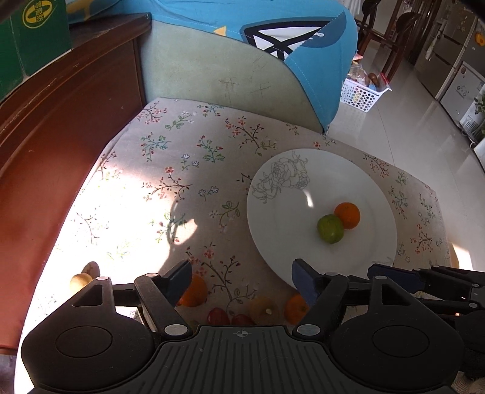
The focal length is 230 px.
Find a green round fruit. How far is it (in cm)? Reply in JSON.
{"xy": [329, 226], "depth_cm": 23.3}
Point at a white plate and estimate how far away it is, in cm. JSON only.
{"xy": [300, 186], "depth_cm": 28.3}
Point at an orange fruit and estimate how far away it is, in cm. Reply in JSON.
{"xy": [349, 214], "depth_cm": 24.2}
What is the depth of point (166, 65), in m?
0.293
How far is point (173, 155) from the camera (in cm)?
28.7
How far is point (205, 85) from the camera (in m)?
0.318
